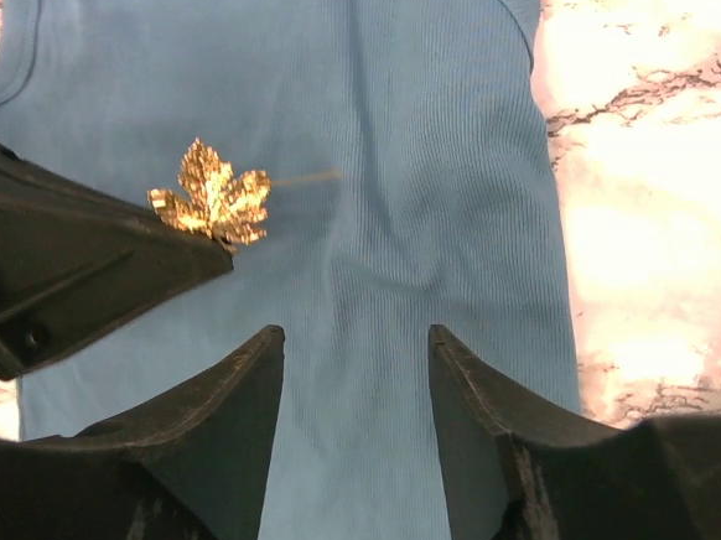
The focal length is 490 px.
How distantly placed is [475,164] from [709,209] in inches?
3.38

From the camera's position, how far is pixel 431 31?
0.624 ft

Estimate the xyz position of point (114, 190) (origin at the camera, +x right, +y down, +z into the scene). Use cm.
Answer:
(-13.4, -4.3, 26.6)

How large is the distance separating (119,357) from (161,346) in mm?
34

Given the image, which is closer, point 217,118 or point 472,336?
point 472,336

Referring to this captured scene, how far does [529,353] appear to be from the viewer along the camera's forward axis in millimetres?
199

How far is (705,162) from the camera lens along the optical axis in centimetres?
17.0

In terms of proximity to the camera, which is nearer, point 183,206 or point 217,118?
point 183,206

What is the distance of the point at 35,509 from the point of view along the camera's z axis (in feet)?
0.151

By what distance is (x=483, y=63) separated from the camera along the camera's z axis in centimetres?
17.1

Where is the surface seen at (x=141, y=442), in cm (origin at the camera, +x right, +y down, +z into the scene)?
(-2.9, 2.3, 6.6)

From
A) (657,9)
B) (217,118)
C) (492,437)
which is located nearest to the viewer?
(492,437)

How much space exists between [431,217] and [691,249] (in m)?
0.098

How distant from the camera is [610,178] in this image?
181mm

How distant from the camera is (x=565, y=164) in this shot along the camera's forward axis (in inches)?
7.34

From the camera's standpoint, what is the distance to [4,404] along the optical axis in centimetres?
33.4

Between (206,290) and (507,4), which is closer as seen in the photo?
(507,4)

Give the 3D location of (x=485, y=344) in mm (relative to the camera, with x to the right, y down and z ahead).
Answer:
(53, 32, 207)

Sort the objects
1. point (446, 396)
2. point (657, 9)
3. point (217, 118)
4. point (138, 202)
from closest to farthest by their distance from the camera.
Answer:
point (446, 396) < point (657, 9) < point (217, 118) < point (138, 202)

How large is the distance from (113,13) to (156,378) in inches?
7.66

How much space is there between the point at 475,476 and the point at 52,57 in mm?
305

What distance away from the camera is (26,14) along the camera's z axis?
10.58 inches

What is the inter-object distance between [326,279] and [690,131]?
0.512 ft
